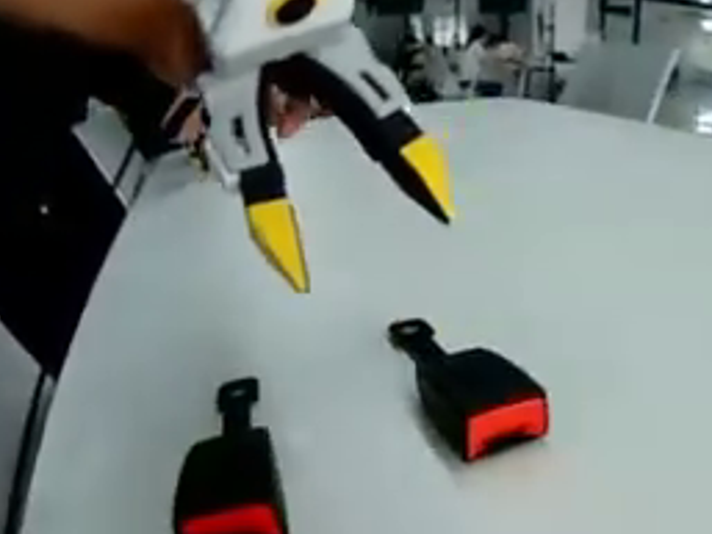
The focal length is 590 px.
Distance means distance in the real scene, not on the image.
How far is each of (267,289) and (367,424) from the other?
236mm

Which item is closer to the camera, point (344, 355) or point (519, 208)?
point (344, 355)

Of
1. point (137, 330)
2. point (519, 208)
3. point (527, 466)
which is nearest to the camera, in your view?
point (527, 466)

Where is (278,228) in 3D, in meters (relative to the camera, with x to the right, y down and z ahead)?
(-0.038, -0.020, 0.287)

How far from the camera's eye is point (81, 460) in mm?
331

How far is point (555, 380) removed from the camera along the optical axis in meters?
0.33

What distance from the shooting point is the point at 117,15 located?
310 mm

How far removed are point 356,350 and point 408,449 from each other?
0.12 metres

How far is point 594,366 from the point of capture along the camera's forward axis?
0.34 m

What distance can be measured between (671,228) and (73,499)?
1.973 feet

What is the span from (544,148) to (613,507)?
2.854ft

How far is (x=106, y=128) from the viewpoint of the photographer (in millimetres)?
1276

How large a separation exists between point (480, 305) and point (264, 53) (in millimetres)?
249

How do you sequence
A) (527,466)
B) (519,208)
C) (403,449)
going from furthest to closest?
(519,208)
(403,449)
(527,466)

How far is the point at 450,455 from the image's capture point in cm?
28.1

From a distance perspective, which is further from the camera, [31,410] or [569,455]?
[31,410]

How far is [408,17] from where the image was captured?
6.43m

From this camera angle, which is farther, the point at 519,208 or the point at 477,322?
the point at 519,208

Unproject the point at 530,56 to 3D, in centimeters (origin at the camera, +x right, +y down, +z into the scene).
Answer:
(164.9, -226.7, 566.7)

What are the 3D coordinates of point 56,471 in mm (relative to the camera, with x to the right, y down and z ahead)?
(-198, 112, 324)

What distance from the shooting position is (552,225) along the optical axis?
1.949 ft

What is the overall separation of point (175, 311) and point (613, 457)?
1.294ft

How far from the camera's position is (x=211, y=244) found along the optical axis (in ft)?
2.24
